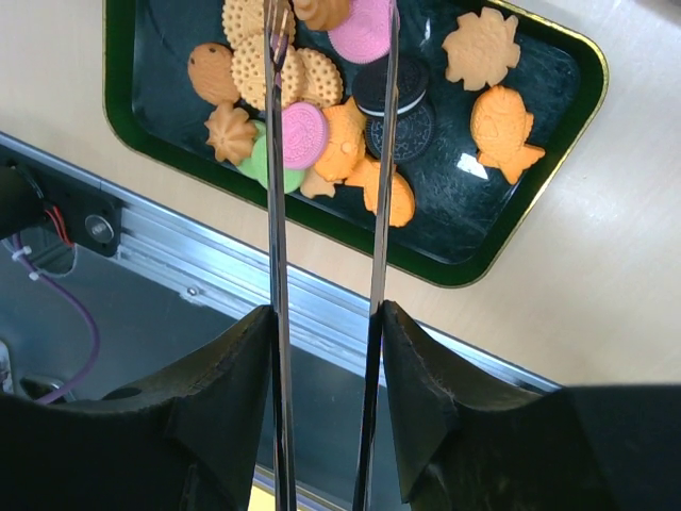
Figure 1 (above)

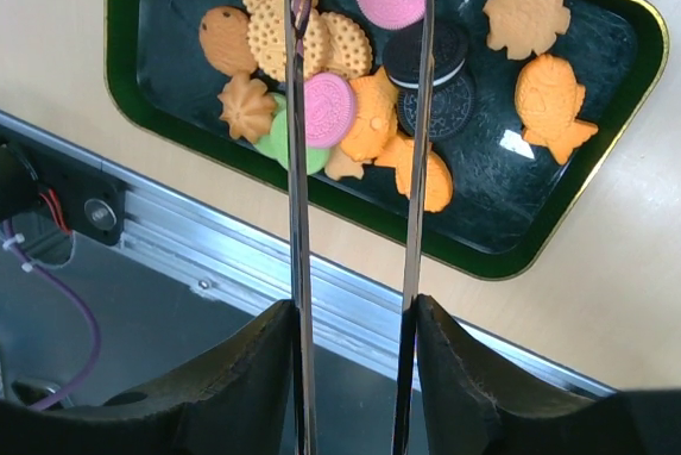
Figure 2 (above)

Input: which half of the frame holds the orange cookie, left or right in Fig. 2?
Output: left
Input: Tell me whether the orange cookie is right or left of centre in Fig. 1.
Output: left
